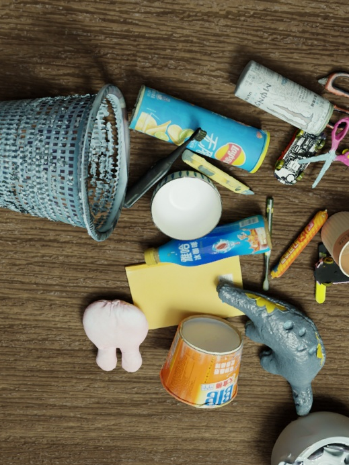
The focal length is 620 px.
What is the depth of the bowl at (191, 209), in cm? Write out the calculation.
Opposite edges: (151, 205), (222, 205)
Physical size across the view ≈ 11.7 cm
Apparent size = 222 - 151 = 71 px
Distance from the camera = focal length × physical size / apparent size = 620 × 11.7 / 71 = 102.2 cm
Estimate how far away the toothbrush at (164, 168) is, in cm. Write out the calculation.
Opposite edges: (122, 206), (202, 129)
Physical size across the view ≈ 17.4 cm
Apparent size = √((202 - 122)² + (206 - 129)²) = 111 px
Distance from the camera = focal length × physical size / apparent size = 620 × 17.4 / 111 = 97.2 cm
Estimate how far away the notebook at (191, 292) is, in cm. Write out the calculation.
Opposite edges: (131, 297), (242, 283)
Physical size across the view ≈ 20.6 cm
Apparent size = √((242 - 131)² + (297 - 283)²) = 112 px
Distance from the camera = focal length × physical size / apparent size = 620 × 20.6 / 112 = 114.0 cm
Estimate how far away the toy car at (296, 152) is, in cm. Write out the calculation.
Opposite edges: (323, 132), (286, 184)
Physical size across the view ≈ 10.5 cm
Apparent size = √((323 - 286)² + (184 - 132)²) = 64 px
Distance from the camera = focal length × physical size / apparent size = 620 × 10.5 / 64 = 101.7 cm
